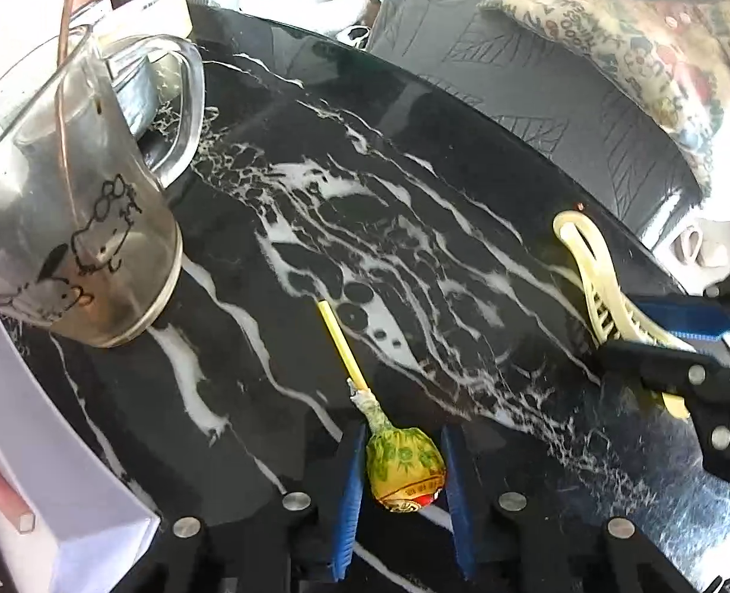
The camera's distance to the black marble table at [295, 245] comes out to 6.1 inches.
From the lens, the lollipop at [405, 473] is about 3.9 inches away.
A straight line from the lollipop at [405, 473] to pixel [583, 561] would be 2.3 inches long.
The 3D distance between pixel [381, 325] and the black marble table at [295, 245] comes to 2.0 inches.
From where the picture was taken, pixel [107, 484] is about 4.2 inches away.
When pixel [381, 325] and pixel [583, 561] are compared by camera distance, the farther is pixel [381, 325].
